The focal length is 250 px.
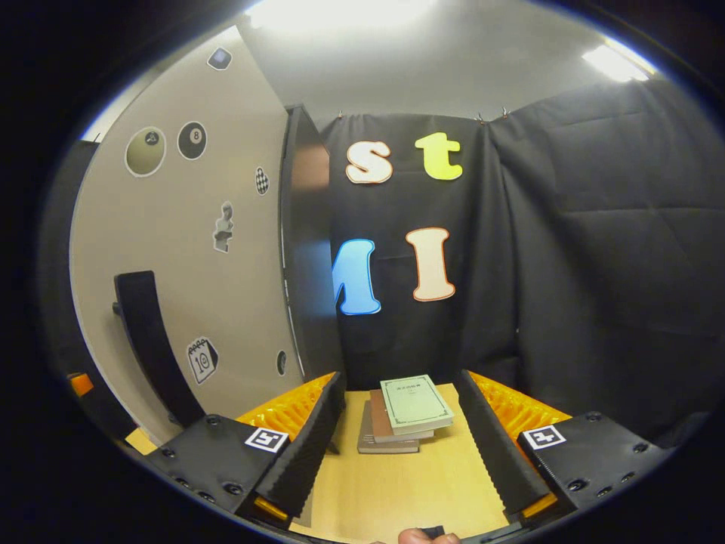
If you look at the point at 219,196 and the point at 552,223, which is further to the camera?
the point at 552,223

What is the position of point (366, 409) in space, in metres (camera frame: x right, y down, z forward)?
(-0.004, 0.501, 0.664)

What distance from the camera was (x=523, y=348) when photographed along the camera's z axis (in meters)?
0.65

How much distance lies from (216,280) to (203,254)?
0.114 ft

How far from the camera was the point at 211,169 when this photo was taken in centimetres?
19.3

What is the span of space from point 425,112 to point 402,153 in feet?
1.15

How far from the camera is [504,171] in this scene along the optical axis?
2.555ft

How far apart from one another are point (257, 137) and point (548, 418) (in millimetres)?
439

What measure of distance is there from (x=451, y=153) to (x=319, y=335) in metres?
0.96

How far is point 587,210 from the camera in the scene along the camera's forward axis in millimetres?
445

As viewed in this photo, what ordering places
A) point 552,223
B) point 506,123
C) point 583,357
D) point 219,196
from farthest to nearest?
1. point 506,123
2. point 552,223
3. point 583,357
4. point 219,196

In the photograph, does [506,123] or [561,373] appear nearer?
[561,373]

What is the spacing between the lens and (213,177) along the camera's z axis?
200 millimetres

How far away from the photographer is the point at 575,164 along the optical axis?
45.9 cm

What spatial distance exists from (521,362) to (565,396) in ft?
0.78

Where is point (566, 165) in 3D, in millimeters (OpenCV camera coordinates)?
(634, -409, 494)

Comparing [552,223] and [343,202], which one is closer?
[552,223]

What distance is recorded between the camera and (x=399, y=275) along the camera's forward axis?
0.88m

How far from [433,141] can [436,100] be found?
1.175ft

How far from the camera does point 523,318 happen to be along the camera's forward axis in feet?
2.20

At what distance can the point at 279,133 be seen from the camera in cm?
35.0

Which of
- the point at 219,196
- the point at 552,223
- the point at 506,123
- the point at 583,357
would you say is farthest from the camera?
the point at 506,123

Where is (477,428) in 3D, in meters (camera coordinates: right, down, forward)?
(0.054, 0.090, 0.086)
